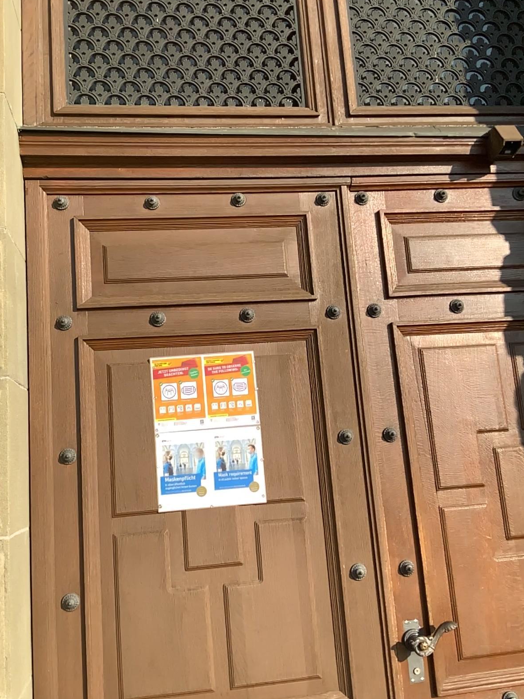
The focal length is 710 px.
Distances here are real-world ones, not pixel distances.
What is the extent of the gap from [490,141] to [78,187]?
70.5 inches

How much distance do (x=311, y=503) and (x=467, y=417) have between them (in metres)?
0.76

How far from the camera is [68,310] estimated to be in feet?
9.11

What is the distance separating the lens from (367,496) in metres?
2.85

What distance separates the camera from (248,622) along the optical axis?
2.71 meters

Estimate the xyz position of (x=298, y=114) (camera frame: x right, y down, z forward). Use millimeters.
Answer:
(157, -1021, 3041)

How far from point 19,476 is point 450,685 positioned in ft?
5.98

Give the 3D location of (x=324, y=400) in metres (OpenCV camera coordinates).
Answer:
(0.25, 0.21, 2.88)

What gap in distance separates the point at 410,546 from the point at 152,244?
1.60m

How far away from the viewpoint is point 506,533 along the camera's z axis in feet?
9.59

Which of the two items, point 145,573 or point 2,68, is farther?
point 145,573

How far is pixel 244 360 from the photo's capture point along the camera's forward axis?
2.86m

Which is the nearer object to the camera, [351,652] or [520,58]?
[351,652]

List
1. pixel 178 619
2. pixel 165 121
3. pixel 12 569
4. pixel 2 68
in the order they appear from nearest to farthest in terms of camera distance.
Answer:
pixel 12 569 → pixel 2 68 → pixel 178 619 → pixel 165 121

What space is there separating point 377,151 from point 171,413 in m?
1.42

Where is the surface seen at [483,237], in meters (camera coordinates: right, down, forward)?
(0.98, -0.50, 3.13)

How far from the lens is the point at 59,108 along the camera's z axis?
2.85 metres

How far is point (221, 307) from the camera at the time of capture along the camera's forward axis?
2.88 m

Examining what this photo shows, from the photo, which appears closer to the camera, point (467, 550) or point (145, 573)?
point (145, 573)

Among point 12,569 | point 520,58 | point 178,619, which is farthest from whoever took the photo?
point 520,58

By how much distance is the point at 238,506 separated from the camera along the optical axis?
277 centimetres

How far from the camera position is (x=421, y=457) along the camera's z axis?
2920 mm

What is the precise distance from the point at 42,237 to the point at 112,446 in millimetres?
873
